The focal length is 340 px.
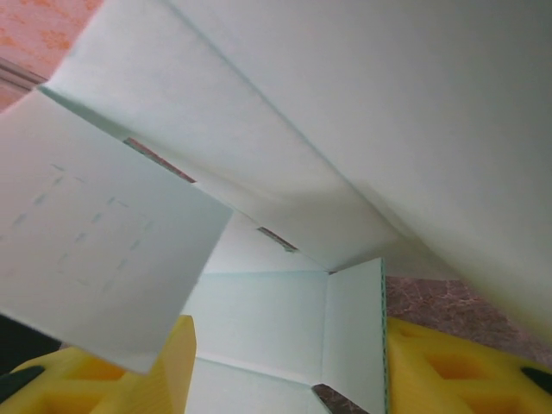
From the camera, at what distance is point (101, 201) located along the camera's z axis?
6.2 cm

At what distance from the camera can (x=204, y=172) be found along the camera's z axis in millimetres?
79

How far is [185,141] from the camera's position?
70mm

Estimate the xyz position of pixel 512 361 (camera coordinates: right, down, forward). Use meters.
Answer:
(0.046, 0.031, 0.066)

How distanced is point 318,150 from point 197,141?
0.082 feet

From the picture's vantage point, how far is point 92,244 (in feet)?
0.20

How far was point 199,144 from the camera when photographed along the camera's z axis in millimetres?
70

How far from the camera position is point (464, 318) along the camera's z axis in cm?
16.2

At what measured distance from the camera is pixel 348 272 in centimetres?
10.5

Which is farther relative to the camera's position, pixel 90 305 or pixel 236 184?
pixel 236 184

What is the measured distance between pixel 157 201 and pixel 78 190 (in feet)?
0.05

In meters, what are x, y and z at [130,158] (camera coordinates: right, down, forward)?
(-0.030, -0.009, 0.067)

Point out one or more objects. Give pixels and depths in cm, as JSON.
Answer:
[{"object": "box floor", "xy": [259, 319], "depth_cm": 13.1}]

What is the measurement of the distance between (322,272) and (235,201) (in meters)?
0.05

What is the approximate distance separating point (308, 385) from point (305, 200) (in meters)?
0.07

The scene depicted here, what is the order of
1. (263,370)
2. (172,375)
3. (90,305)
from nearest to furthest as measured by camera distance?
(90,305) < (172,375) < (263,370)

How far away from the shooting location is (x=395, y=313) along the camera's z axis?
0.597 ft
